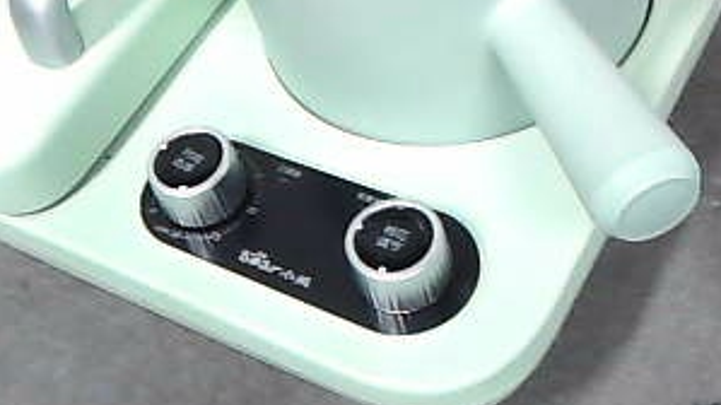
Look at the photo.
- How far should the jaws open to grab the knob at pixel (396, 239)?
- 0.032 m
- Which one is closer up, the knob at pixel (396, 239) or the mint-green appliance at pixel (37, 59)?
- the knob
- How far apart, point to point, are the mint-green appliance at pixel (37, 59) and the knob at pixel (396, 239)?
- 0.159 m
